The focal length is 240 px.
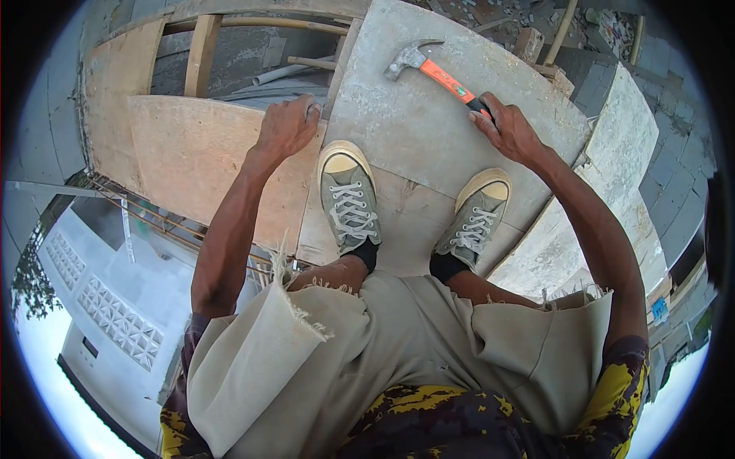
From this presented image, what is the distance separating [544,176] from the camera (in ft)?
0.822

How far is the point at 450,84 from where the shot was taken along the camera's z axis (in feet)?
0.907

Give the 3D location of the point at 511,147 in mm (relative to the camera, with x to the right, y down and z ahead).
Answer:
(210, -121, 275)

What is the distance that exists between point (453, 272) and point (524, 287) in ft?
1.080

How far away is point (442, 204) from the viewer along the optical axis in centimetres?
45.1

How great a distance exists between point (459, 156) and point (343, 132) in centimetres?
20.7

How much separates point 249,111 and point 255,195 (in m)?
0.175

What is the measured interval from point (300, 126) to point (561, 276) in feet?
2.482

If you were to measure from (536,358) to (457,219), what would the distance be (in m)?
0.291

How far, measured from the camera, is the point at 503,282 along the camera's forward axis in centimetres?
53.7

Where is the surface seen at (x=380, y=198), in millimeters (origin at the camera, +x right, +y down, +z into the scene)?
(32, -66, 462)

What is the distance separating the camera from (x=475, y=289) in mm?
332

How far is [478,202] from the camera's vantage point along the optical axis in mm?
384

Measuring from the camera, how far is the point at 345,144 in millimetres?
359

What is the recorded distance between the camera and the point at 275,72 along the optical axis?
1.587 meters

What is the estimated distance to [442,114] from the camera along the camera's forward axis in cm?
33.5

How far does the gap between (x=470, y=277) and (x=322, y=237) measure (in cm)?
33.5

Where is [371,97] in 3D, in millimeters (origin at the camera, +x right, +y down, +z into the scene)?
(10, -215, 334)
